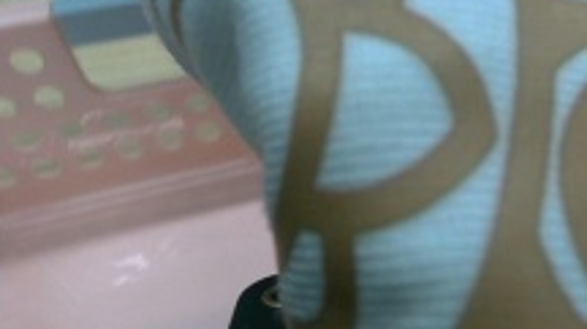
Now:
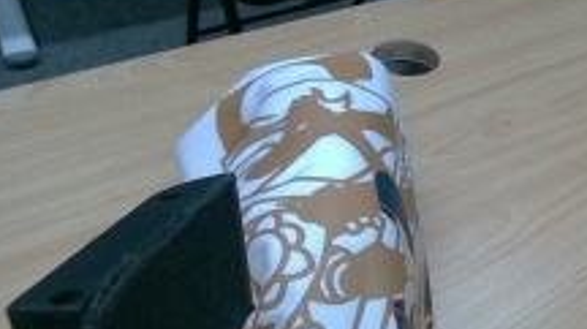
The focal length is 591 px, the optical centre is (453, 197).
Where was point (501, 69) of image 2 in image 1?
out of view
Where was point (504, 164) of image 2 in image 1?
out of view
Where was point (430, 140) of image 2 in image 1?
out of view
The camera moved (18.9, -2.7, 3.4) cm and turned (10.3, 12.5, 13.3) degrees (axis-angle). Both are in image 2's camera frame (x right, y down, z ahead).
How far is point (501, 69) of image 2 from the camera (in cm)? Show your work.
Same point in image 1: out of view, so can't triangulate
Estimated depth ~ 43.1 cm
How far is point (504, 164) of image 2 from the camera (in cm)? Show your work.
Same point in image 1: out of view, so can't triangulate
Estimated depth ~ 35.4 cm
